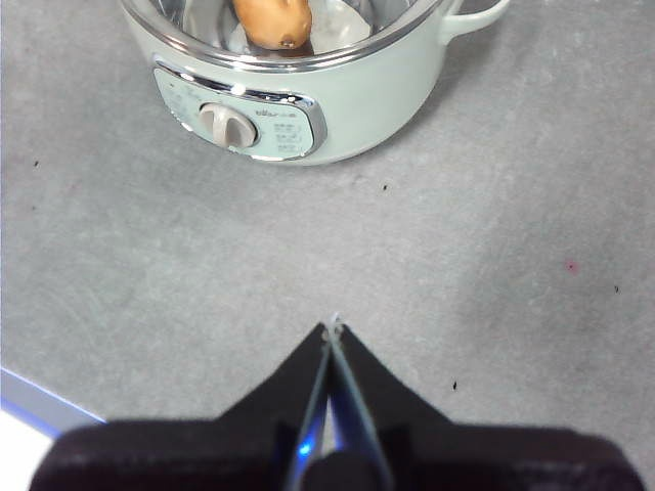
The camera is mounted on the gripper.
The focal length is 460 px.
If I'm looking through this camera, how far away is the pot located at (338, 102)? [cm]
30.0
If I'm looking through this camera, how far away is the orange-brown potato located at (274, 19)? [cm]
33.4
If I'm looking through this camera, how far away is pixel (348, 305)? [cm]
36.1
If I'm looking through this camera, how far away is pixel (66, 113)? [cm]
42.0
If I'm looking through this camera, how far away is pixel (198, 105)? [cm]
30.9
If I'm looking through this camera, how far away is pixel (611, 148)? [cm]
39.7
